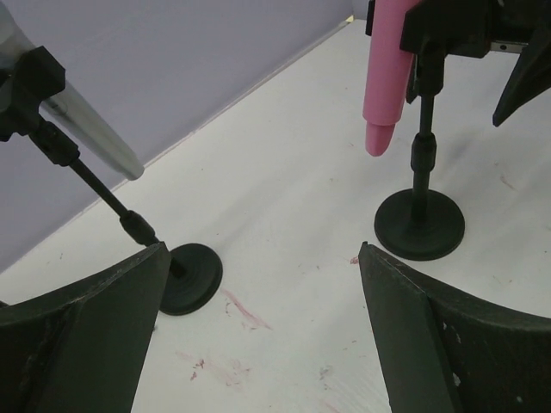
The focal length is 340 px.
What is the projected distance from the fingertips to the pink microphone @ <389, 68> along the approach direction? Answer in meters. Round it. 0.15 meters.
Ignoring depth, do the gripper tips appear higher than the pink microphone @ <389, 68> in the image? No.
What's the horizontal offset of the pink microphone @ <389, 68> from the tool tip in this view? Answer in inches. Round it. Right 3 inches.
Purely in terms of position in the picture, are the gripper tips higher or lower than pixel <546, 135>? Lower.
